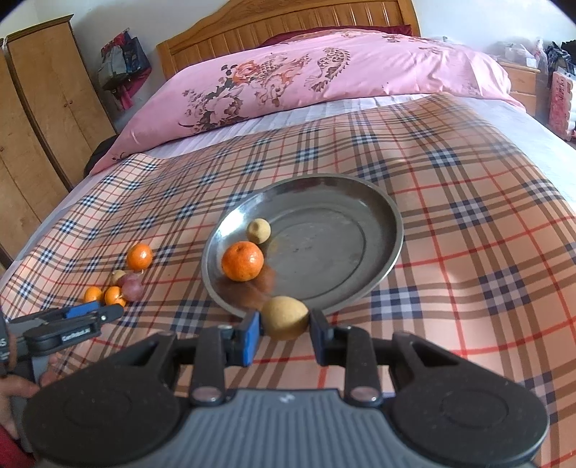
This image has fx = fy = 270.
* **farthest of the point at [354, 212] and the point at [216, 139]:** The point at [216, 139].
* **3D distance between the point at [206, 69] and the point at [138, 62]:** 1.546 meters.
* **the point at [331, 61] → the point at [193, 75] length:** 0.488 meters.
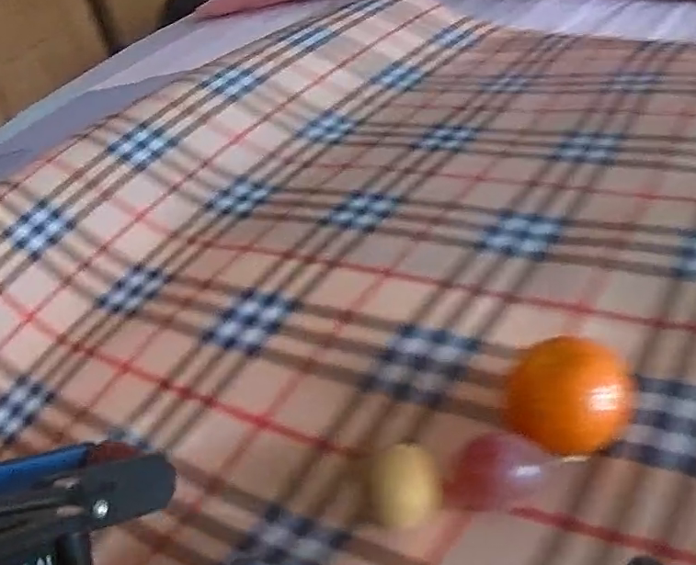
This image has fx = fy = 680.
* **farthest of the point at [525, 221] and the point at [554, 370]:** The point at [525, 221].
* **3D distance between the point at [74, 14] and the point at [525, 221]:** 1.829 meters.
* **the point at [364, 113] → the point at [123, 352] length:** 0.274 meters.
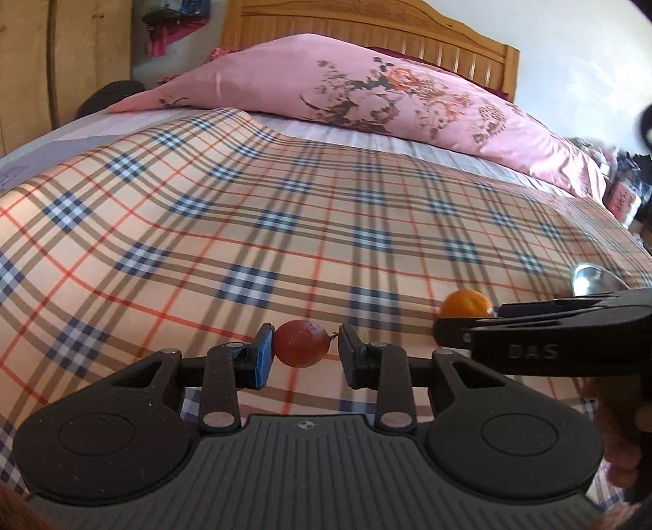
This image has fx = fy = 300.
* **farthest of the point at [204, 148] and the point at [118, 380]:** The point at [204, 148].
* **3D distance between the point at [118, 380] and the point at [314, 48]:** 0.834 meters.
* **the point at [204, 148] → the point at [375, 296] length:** 0.328 meters.
